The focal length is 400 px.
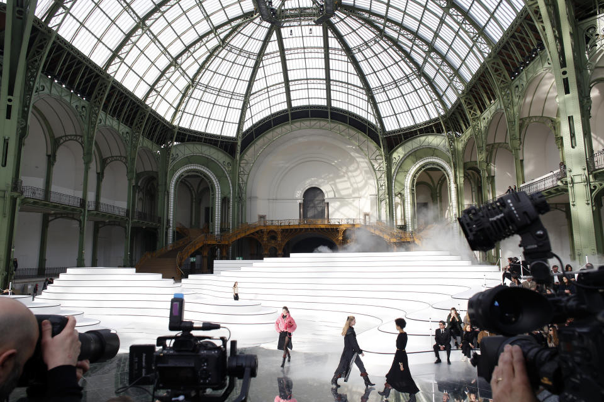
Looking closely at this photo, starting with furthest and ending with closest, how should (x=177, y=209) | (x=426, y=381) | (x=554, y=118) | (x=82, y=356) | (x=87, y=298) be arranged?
(x=177, y=209) > (x=554, y=118) > (x=87, y=298) > (x=426, y=381) > (x=82, y=356)

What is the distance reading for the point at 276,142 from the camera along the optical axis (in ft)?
150

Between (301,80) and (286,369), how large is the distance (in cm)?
3554

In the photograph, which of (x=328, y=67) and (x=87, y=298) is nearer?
(x=87, y=298)

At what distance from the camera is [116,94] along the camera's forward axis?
98.5 feet

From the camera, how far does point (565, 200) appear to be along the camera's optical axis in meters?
24.5

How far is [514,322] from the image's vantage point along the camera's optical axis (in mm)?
2238

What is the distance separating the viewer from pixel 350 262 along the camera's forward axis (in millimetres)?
23906

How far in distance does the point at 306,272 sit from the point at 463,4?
63.6ft

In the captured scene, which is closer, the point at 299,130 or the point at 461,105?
the point at 461,105

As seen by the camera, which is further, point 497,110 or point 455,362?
point 497,110

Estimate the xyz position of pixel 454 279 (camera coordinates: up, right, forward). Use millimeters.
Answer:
(-3716, 7238, 18891)

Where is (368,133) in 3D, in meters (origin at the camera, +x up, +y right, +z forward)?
(7.41, 7.28, 43.66)

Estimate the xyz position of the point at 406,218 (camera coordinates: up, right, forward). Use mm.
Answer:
(-1765, 10309, 39188)

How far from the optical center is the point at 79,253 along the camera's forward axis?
28.2 meters

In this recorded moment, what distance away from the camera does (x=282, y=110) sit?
44.4 m

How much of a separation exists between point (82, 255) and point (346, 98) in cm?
2880

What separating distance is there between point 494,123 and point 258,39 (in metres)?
21.2

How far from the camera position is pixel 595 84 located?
1978 cm

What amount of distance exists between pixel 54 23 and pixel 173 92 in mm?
14613

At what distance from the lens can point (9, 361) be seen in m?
1.74

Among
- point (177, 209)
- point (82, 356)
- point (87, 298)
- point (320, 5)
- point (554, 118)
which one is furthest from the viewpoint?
point (177, 209)

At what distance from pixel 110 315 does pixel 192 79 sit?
23.7 meters
